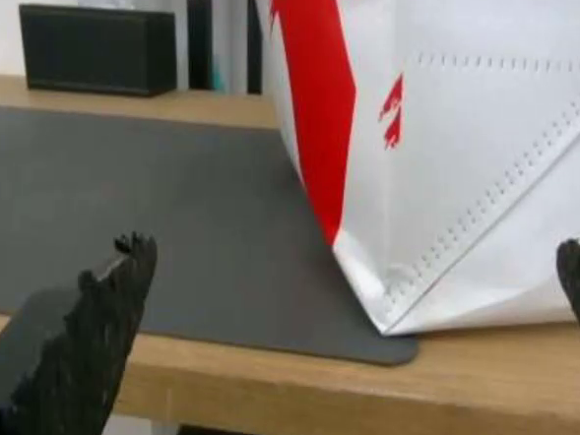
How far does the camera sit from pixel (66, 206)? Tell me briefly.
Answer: I'd estimate 0.368 m.
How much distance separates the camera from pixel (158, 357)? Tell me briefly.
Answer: That's 0.205 m.
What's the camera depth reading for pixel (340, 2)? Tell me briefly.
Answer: Pixel (340, 2) sits about 0.206 m away.
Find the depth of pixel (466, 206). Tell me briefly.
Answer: Close to 0.200 m.
